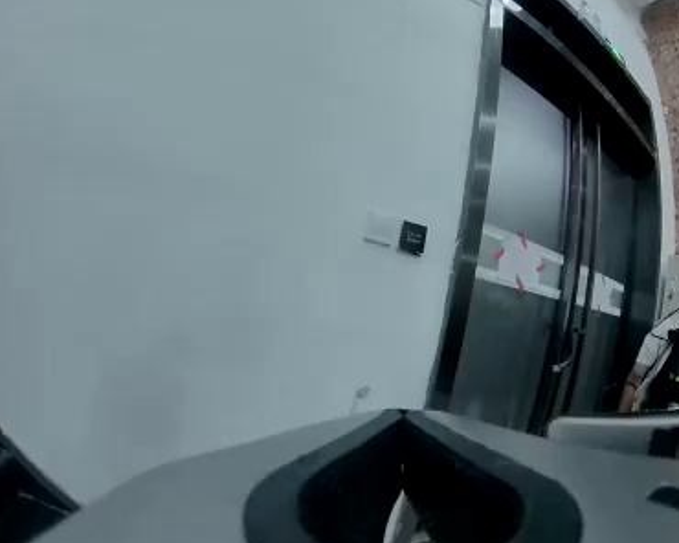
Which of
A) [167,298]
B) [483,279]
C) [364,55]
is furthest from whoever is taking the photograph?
[483,279]

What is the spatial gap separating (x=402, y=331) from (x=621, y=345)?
2238 millimetres

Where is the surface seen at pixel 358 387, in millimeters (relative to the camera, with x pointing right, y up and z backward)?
(49, -342, -774)

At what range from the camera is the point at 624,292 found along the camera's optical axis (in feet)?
4.793

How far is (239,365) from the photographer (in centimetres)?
68.3

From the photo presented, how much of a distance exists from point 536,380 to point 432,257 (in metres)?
1.127

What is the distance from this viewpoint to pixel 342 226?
0.739 m

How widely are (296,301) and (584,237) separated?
164.9 cm

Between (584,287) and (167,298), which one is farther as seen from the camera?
(584,287)

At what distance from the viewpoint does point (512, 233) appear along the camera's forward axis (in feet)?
3.663

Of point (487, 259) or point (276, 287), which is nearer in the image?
point (276, 287)

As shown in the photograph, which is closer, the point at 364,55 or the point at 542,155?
the point at 364,55

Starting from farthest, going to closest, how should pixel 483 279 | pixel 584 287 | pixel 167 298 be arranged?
1. pixel 584 287
2. pixel 483 279
3. pixel 167 298

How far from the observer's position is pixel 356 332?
0.765 meters

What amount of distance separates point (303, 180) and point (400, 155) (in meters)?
0.298

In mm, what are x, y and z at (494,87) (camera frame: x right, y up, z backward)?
(549, 715, -834)

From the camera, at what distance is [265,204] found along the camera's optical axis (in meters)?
0.684

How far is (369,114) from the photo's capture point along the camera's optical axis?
739 mm

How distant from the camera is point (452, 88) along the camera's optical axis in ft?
2.652

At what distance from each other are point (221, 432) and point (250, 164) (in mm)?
690

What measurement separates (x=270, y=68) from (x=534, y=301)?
147.4 cm

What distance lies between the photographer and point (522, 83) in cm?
107.8

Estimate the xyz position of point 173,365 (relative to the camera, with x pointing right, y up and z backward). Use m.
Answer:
(-0.416, -0.224, -0.638)
